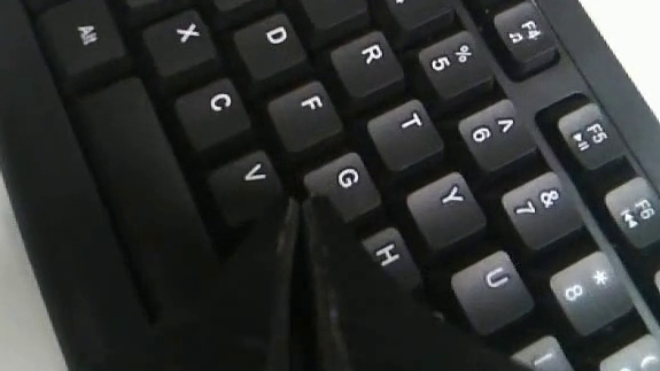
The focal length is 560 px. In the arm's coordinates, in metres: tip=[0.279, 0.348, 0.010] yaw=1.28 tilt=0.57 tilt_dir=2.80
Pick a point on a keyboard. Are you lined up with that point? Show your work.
Keyboard: pixel (209, 40)
Where the gripper would land: (298, 268)
Error right in the picture ~ -0.022 m
Error up in the picture ~ 0.052 m
Picture right, in the arm's axes = (cos(yaw), sin(yaw)) = (cos(1.28), sin(1.28)) = (0.287, 0.958)
Picture up, in the arm's axes = (-sin(yaw), cos(yaw)) = (-0.958, 0.287)
Move = error right * picture right + error up * picture up = -0.022 * (0.287, 0.958) + 0.052 * (-0.958, 0.287) = (-0.056, -0.006) m
New position = tip + move = (0.279, 0.348) + (-0.056, -0.006) = (0.223, 0.342) m
Length of the move = sqrt((-0.056)**2 + (-0.006)**2) = 0.056 m
Lined up (within 0.02 m)? 0.056 >= 0.02, so no
